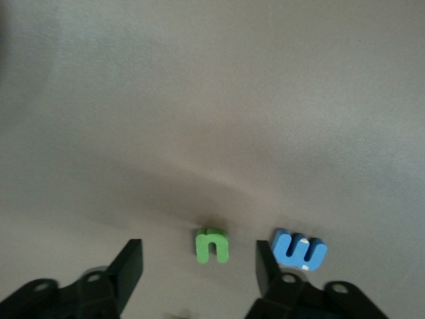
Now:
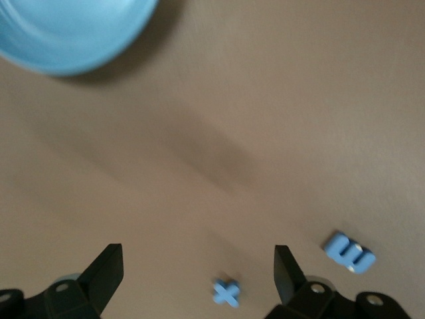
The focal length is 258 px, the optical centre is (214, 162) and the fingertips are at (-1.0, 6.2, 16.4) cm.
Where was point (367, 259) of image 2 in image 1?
[318, 251]
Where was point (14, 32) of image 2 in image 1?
out of view
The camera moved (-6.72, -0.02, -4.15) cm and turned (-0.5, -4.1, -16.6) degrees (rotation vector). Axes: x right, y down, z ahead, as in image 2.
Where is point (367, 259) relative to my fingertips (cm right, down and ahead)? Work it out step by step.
Same point in image 1: (318, 251)
Lens distortion: small
Without the rotation = (318, 251) rotated by (0.5, 4.1, 16.6) degrees = (309, 280)
Shift in x = 309 - 367 = -58 px
Pixels from centre = 309 - 214 = 95 px
Depth = (focal length * move right - pixels from centre * move ahead) / shift = (258 * (-6.72) - 95 * (-4.15)) / (-58) = (-1733.76 - (-394.25)) / (-58) = -1339.51 / (-58) = 23.1 cm
Right of the camera: about 13.8 cm
Down from the camera: about 8.8 cm
From the fingertips = (right, down, depth) - fingertips = (13.8, 8.8, 23.1) - (-1.0, 6.2, 16.4) = (14.8, 2.6, 6.7) cm
Between the fingers? no
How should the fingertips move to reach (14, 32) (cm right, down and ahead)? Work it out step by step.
Same point in image 1: out of view, so can't triangulate
Depth by eye: about 21.9 cm
Right of the camera = (x - centre x) * depth / focal length = (14 - 214) * 21.9 / 258 = -17.0 cm
Down from the camera = (y - centre y) * depth / focal length = (32 - 162) * 21.9 / 258 = -11.0 cm
From the fingertips = (right, down, depth) - fingertips = (-17.0, -11.0, 21.9) - (-1.0, 6.2, 16.4) = (-16.0, -17.2, 5.5) cm
Between the fingers? no
